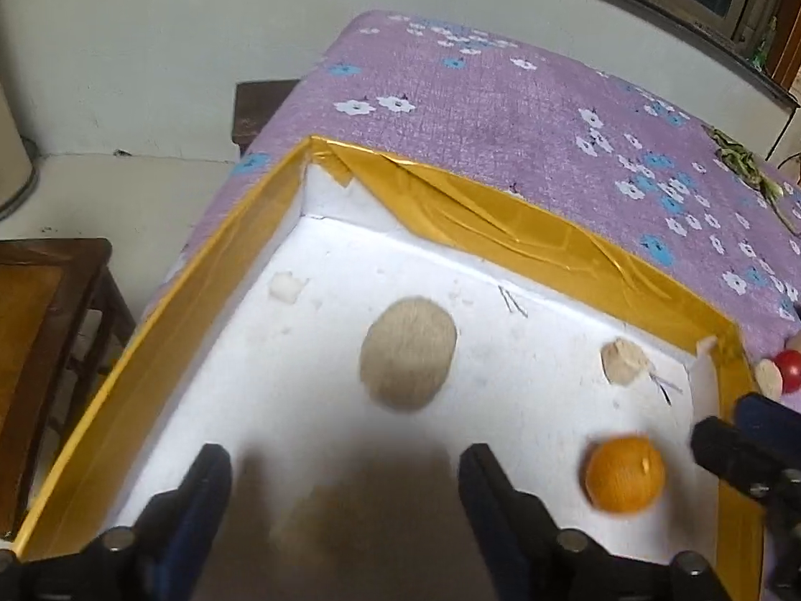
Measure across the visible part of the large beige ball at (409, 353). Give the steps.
Physical size ≈ 2.9 cm
Endpoints: (365, 337), (450, 368)
Size in the image = √((450 − 365)² + (368 − 337)²) = 90 px
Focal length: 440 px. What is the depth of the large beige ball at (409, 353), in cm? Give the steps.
Distance = focal length × physical size / size in the image = 440 × 2.9 / 90 = 14.2 cm
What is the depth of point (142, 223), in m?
1.267
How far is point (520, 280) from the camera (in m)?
0.190
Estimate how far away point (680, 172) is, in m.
0.307
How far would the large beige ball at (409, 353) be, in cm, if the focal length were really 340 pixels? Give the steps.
Distance = focal length × physical size / size in the image = 340 × 2.9 / 90 = 11.0 cm
